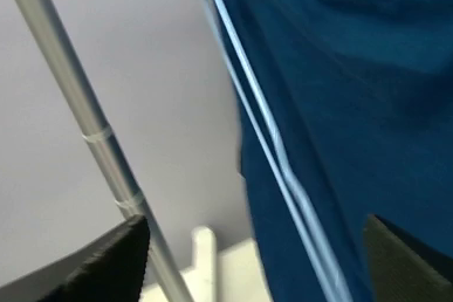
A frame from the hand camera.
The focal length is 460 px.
Measured left/right from the fingertips, the t-shirt at <440, 63> sits 9.5 centimeters to the right.
The forward offset of the t-shirt at <440, 63> from the gripper's fingertips along the gripper's axis is 11.0 centimeters.
